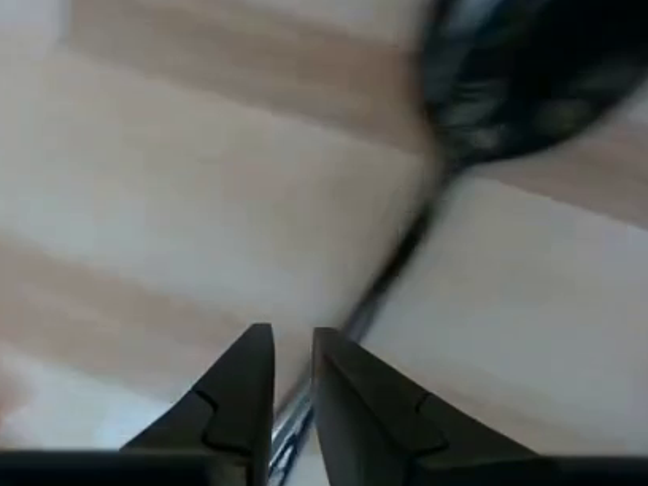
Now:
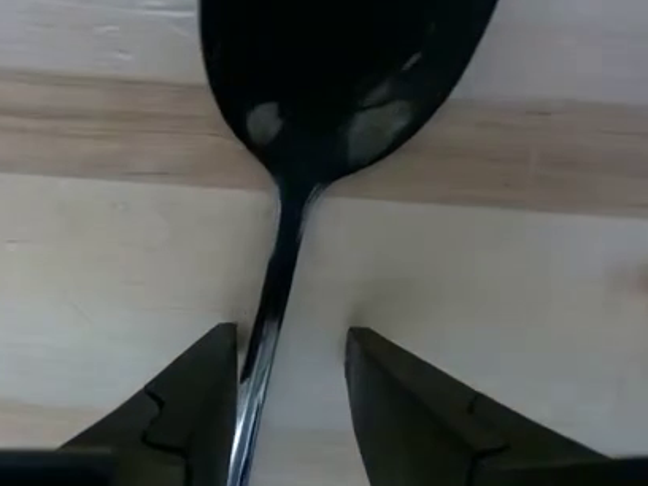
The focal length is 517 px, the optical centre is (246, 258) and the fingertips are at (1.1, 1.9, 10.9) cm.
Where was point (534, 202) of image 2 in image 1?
out of view
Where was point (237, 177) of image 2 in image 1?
[401, 137]
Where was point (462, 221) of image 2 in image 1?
[581, 223]
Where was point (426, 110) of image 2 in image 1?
[592, 115]
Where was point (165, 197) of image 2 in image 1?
[335, 142]
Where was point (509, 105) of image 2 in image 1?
out of view
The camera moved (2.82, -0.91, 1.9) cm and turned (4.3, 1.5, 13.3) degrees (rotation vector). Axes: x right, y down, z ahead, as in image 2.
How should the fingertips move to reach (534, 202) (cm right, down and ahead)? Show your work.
In image 1: out of view, so can't triangulate
Depth ≈ 9.9 cm
Right of the camera = (x − centre x) × depth / focal length = (534 − 246) × 9.9 / 517 = 5.5 cm
Down from the camera = (y − centre y) × depth / focal length = (202 − 258) × 9.9 / 517 = -1.1 cm
From the fingertips = (right, down, depth) − fingertips = (5.5, -1.1, 9.9) − (1.1, 1.9, 10.9) = (4.4, -3.0, -1.0) cm
Is that point where the fingertips would close? no
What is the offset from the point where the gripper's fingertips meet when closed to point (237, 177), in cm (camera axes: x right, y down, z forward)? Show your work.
In image 1: (401, 137)
Lens distortion: small
Without the rotation = (401, 137) rotated by (-4.3, -1.5, -13.3) degrees = (357, 148)
Parallax in x = 357 − 237 = 120 px
Pixels from centre = 357 − 246 = 111 px
Depth = (focal length × move right − pixels from centre × move ahead) / parallax = (517 × 2.82 − 111 × 1.9) / 120 = (1457.94 − 210.9) / 120 = 1247.04 / 120 = 10.4 cm
Right of the camera = (x − centre x) × depth / focal length = (237 − 246) × 10.4 / 517 = -0.2 cm
Down from the camera = (y − centre y) × depth / focal length = (177 − 258) × 10.4 / 517 = -1.6 cm
From the fingertips = (right, down, depth) − fingertips = (-0.2, -1.6, 10.4) − (1.1, 1.9, 10.9) = (-1.3, -3.5, -0.5) cm
Is that point where the fingertips would close? no
